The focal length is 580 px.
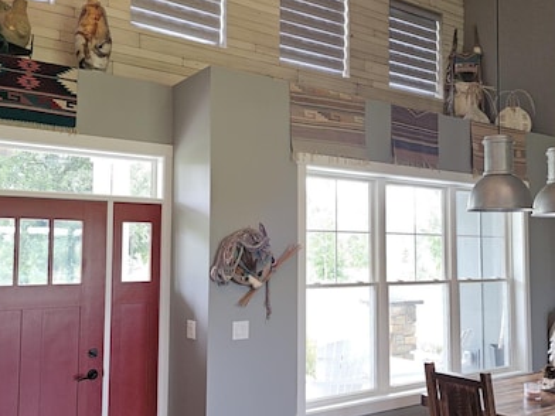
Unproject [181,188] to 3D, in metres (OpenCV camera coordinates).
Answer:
(-0.65, -0.13, 4.05)

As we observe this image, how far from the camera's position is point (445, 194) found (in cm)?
494

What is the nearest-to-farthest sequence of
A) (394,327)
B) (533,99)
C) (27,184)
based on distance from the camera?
(27,184)
(394,327)
(533,99)

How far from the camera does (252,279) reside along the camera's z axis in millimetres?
3725

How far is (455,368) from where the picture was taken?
4797mm

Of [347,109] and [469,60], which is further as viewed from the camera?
[469,60]

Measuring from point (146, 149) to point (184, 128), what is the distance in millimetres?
309

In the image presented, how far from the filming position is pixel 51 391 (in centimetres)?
368

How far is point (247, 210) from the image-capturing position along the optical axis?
3.84 m

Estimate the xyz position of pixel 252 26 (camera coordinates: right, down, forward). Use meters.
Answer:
(-0.20, -1.56, 5.02)

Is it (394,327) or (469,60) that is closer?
(394,327)

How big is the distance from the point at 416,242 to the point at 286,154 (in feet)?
4.78

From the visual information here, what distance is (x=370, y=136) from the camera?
14.5 feet

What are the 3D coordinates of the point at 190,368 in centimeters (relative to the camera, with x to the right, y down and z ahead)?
(-56, 105, 377)

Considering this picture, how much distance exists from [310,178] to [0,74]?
2.09m

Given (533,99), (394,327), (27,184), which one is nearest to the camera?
(27,184)

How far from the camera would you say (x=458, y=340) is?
4841 millimetres

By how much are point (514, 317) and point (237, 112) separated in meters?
3.35

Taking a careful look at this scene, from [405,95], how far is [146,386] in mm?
3777

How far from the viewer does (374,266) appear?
4.45 m

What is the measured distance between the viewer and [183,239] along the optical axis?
156 inches

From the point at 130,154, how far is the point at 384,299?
2.17m
